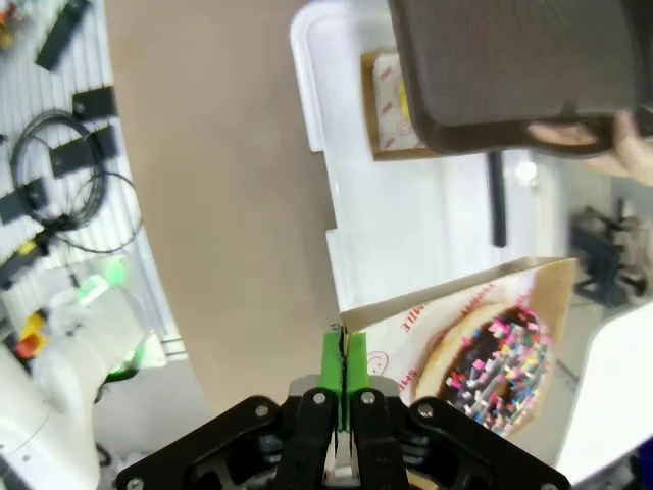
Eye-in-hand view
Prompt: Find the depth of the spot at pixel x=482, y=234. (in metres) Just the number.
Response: 0.488

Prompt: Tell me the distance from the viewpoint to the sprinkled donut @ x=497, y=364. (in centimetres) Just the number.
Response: 16.0

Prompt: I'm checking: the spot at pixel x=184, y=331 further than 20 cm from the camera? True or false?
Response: true

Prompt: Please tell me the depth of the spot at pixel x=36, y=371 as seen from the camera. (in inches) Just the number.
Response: 15.6

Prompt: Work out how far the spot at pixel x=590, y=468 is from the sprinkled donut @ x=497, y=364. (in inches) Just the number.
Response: 45.3

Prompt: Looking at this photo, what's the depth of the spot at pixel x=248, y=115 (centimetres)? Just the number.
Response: 42.8

